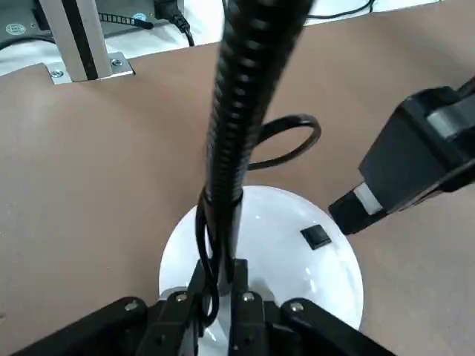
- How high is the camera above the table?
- ~0.208m
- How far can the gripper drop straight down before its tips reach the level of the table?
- ~0.051m
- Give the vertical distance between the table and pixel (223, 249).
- ~0.106m
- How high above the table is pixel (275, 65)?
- ~0.181m
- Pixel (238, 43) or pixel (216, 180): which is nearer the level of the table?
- Pixel (216, 180)
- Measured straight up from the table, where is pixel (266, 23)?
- ~0.188m
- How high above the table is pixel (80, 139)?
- ~0.000m
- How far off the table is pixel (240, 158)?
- ~0.158m
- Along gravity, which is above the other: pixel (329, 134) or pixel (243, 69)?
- Pixel (243, 69)
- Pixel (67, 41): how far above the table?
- ~0.046m
